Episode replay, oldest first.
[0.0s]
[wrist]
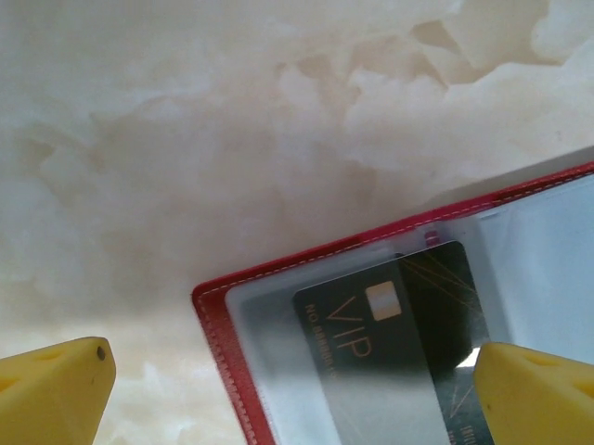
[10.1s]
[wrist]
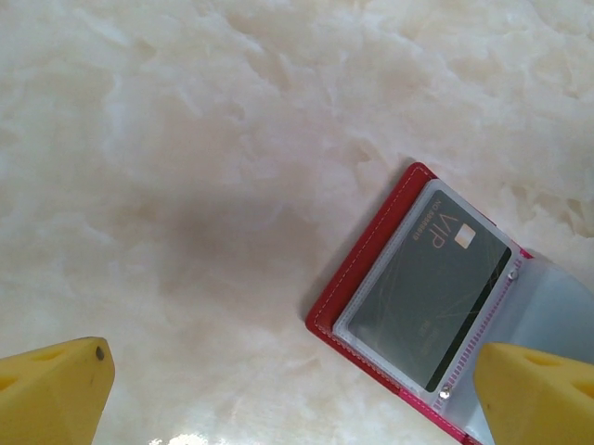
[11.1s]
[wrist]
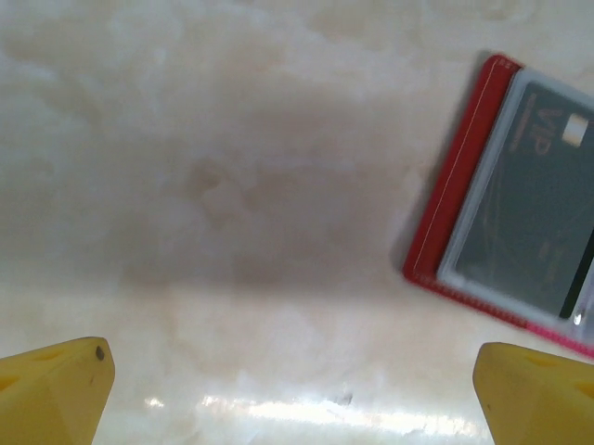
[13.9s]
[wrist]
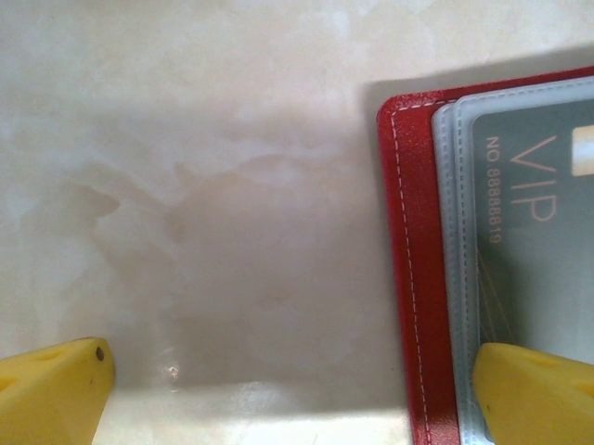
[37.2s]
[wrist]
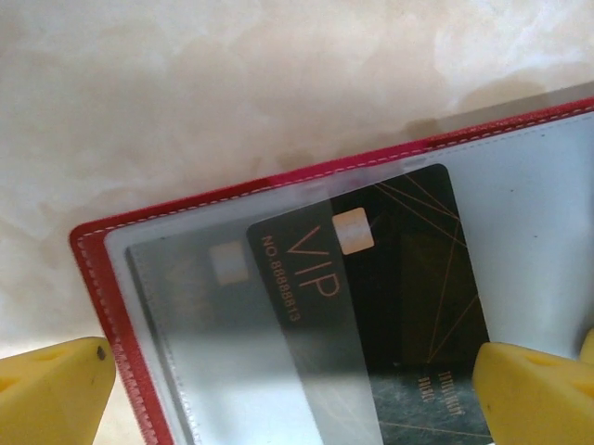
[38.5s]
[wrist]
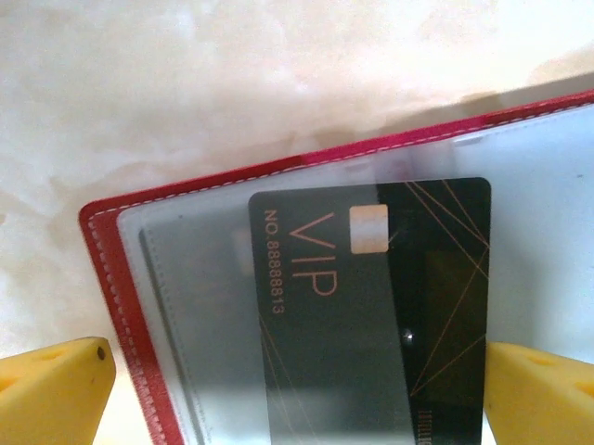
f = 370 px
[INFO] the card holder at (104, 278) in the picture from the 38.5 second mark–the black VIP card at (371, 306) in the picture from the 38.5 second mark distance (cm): 7
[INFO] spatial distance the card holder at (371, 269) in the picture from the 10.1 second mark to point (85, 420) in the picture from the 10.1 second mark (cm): 13
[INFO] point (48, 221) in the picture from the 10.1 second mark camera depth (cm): 16
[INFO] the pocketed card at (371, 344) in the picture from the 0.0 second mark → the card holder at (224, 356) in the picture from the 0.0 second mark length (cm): 5
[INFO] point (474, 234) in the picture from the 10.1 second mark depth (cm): 19
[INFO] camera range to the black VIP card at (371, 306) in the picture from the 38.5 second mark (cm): 9
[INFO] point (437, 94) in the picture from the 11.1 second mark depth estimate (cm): 16
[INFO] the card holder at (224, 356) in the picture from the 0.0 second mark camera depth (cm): 13
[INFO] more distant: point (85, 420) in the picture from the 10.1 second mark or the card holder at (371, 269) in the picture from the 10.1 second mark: card holder at (371, 269) in the picture from the 10.1 second mark
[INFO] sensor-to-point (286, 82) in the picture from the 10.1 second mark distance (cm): 19
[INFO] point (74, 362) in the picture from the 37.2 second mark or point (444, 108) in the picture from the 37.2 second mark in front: point (74, 362) in the picture from the 37.2 second mark
